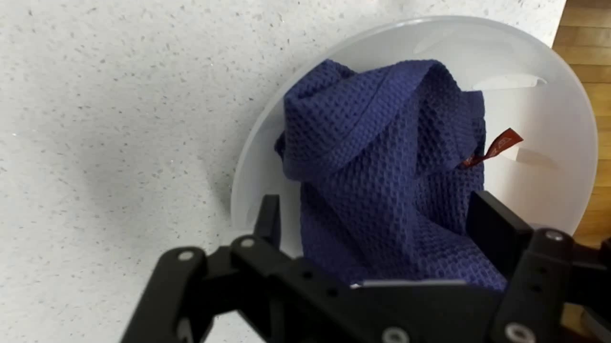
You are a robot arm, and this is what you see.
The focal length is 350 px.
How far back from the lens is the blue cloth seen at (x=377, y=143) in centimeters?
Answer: 18.3 cm
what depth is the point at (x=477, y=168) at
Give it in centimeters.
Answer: 23.6 cm
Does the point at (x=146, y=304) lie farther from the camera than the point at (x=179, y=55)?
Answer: no
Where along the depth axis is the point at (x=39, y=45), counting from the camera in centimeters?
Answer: 21.3 cm
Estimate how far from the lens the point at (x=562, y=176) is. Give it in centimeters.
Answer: 20.3 cm
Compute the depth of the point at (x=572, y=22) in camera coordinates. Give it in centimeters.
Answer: 111.8 cm
